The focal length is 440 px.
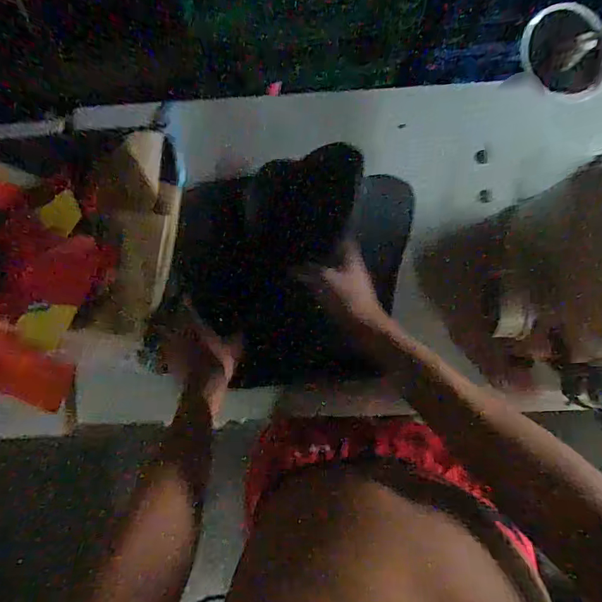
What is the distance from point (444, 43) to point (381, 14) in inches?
4.15

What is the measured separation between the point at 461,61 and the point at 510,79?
7.8cm

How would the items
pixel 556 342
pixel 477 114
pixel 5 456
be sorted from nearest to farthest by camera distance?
pixel 5 456
pixel 556 342
pixel 477 114

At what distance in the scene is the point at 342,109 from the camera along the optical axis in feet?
2.450

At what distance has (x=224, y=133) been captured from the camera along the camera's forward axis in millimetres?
735

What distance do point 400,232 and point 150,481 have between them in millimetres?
459

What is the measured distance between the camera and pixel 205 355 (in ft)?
1.964

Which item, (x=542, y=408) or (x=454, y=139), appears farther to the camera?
(x=454, y=139)

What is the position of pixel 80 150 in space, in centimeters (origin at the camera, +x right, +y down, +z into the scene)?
(-31.4, -21.5, 63.2)

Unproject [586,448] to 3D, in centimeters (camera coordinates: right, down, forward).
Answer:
(34.9, 18.0, 54.3)

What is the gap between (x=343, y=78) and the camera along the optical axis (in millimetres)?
731

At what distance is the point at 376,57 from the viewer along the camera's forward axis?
2.322 feet

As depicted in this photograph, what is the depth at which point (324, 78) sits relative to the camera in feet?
2.393

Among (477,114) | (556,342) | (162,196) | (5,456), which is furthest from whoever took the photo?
(477,114)

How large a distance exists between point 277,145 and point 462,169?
1.021ft

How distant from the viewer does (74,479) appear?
449 mm

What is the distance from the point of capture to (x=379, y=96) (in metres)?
0.736

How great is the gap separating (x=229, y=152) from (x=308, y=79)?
0.574 feet

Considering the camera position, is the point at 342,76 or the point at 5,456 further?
the point at 342,76

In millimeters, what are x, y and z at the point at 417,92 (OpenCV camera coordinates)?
(189, -339, 721)

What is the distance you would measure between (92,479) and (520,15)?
78.4 centimetres

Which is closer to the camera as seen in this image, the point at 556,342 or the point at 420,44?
the point at 556,342

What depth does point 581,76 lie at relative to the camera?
54.6 centimetres
